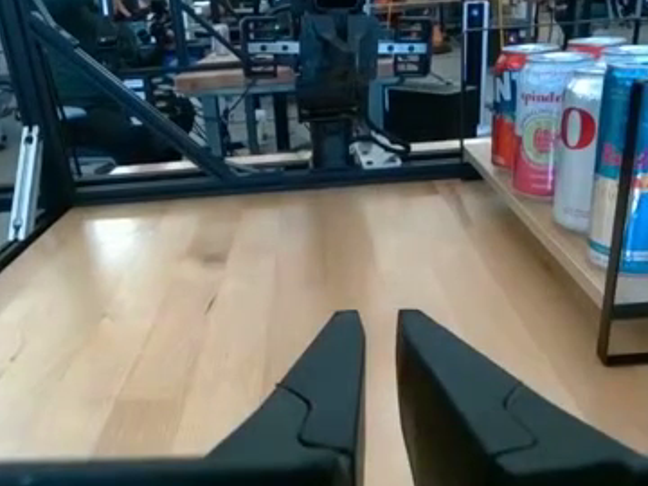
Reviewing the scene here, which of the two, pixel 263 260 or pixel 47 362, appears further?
pixel 263 260

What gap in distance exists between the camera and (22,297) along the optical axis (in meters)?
0.52

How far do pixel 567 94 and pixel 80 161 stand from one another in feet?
2.26

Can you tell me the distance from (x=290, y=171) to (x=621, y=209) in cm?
48.1

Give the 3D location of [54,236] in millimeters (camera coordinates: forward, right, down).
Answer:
(660, -305, -7)

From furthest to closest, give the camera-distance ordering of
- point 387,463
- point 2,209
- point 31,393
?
point 2,209
point 31,393
point 387,463

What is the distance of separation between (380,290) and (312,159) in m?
0.32

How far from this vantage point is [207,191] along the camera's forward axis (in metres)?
0.76

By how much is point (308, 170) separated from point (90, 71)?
0.957 feet

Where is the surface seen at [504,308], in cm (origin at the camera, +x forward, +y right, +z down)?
(45.0, 13.7, 5.0)

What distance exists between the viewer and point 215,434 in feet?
1.13

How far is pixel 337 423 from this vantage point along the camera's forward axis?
0.217ft

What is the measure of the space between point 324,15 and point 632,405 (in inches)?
16.12

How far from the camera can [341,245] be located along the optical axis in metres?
0.58

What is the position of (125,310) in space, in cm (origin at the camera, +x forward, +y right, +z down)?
(48.9, -16.6, 5.6)

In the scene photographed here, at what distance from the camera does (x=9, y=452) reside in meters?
0.34

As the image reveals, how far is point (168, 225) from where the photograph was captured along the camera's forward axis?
664mm

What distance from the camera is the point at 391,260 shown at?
21.30 inches

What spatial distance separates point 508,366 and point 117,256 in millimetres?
399

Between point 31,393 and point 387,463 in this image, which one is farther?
point 31,393

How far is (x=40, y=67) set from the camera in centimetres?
69.7

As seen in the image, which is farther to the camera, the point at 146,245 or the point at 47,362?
the point at 146,245

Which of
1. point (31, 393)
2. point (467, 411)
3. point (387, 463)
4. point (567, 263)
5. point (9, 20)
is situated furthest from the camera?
point (9, 20)
